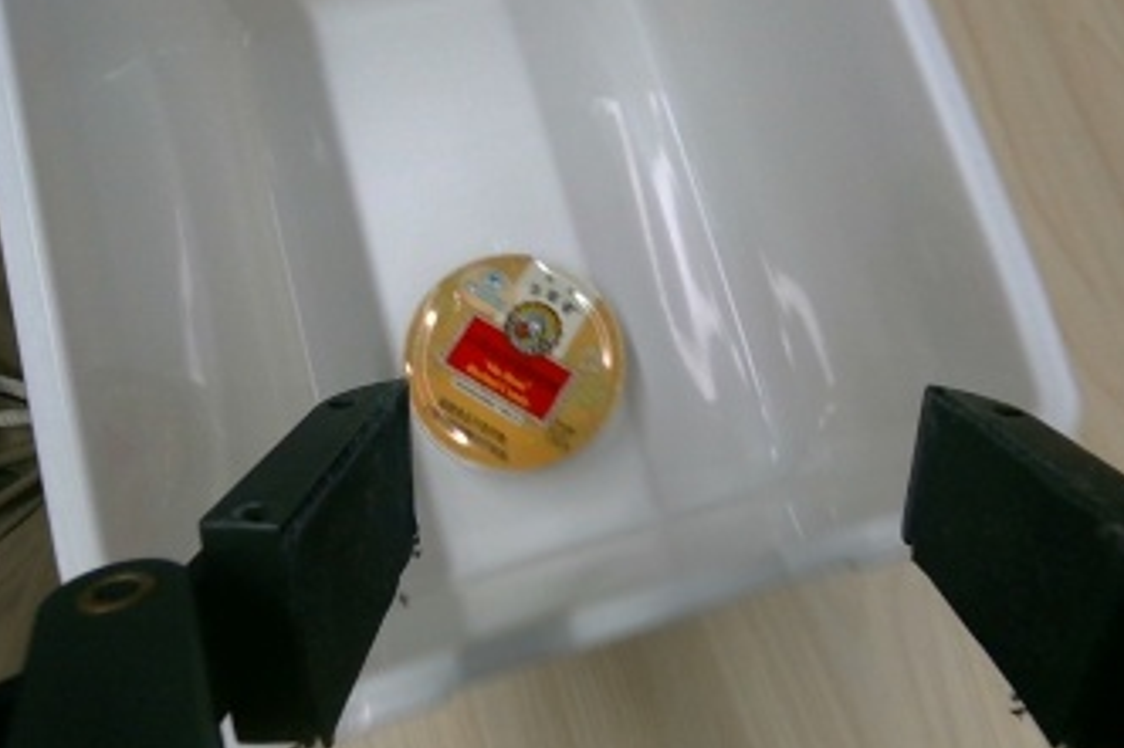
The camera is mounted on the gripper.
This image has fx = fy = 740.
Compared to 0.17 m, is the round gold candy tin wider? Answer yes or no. No.
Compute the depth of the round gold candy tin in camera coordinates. 0.243 m.
